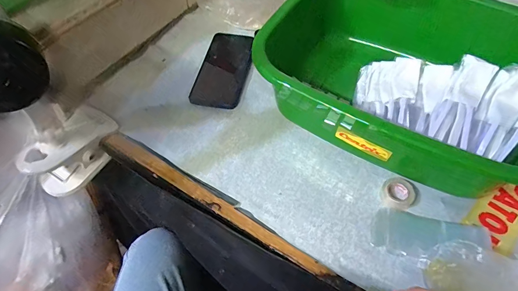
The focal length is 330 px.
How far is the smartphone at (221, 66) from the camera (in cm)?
58.8
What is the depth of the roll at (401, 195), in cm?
43.8
